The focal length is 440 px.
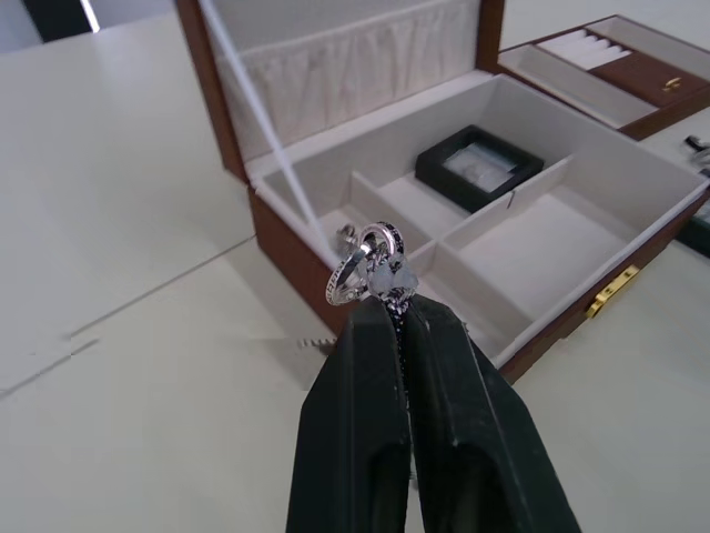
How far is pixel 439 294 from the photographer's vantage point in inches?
10.17

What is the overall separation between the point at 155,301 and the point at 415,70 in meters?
0.236

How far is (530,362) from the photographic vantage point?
217 millimetres

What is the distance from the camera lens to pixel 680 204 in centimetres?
23.7

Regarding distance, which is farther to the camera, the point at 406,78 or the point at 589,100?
the point at 589,100

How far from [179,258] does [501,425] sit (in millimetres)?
266

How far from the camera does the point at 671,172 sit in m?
0.267

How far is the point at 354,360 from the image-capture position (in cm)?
6.9

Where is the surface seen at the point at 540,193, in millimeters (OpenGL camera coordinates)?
(135, 51, -316)

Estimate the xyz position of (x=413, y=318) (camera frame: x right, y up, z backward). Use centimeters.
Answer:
(1.1, -1.0, -8.4)

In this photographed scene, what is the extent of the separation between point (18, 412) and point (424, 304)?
238 millimetres

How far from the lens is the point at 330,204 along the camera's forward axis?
0.291 m

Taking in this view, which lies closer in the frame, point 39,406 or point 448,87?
point 39,406

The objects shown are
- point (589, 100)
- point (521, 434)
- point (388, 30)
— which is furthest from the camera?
point (589, 100)

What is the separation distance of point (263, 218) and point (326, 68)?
0.331 ft

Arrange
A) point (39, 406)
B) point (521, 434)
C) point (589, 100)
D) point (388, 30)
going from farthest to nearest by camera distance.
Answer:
1. point (589, 100)
2. point (388, 30)
3. point (39, 406)
4. point (521, 434)

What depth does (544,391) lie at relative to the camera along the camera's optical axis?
226mm

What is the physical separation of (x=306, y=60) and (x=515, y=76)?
0.178 metres

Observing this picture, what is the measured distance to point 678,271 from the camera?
11.10 inches

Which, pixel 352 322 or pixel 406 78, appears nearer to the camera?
pixel 352 322

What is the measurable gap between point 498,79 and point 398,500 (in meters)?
0.345

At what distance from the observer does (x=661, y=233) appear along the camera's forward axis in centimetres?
23.4

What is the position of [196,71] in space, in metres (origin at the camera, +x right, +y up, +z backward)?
(-0.078, 0.096, -0.215)
